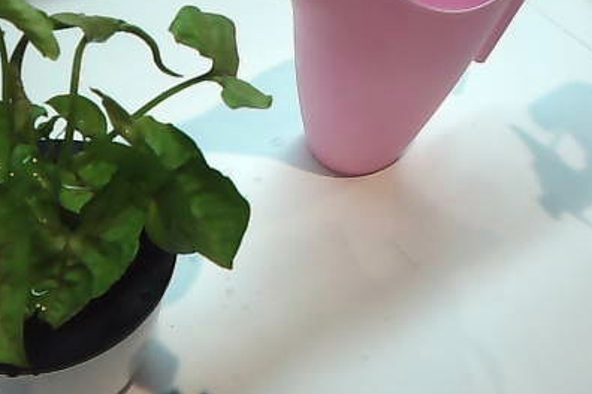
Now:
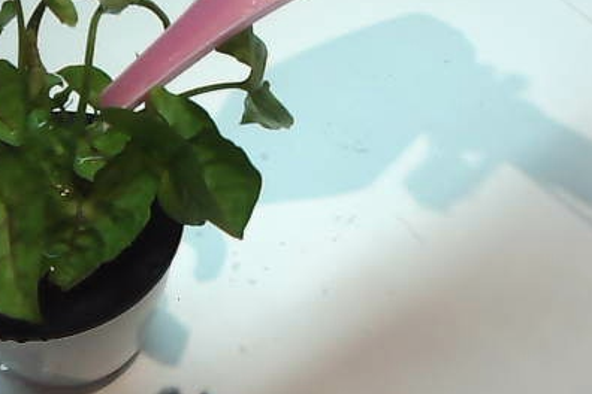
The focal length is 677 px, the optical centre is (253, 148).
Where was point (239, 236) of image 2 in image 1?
[229, 266]
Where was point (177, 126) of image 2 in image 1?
[164, 155]
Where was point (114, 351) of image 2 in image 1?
[106, 382]
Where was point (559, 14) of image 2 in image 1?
[549, 34]
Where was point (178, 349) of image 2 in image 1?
[170, 378]
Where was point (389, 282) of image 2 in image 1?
[382, 307]
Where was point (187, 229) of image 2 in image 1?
[180, 257]
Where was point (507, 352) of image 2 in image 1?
[501, 377]
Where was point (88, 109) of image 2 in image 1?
[76, 136]
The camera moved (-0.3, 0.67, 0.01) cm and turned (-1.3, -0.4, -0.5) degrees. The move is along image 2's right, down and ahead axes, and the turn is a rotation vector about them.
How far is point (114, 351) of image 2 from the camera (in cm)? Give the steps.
Match in image 1: (106, 382)
Lens distortion: small
Without the rotation = (106, 382) rotated by (1.3, 0.4, 0.5) degrees = (110, 363)
Parallax in y = 363 − 351 = 12 px
Pixels from centre = 363 − 148 = 215 px
Depth = (focal length × move down − pixels from centre × move ahead) / parallax = (677 × 0.67 − 215 × 0.01) / 12 = (453.59 − 2.15) / 12 = 451.44 / 12 = 37.6 cm
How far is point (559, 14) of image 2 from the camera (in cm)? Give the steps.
Match in image 1: (549, 34)
Lens distortion: small
Without the rotation = (549, 34) rotated by (1.3, 0.4, 0.5) degrees = (557, 20)
Parallax in y = 20 − 14 = 6 px, too small to triangulate
Depth by eye ≈ 70.5 cm
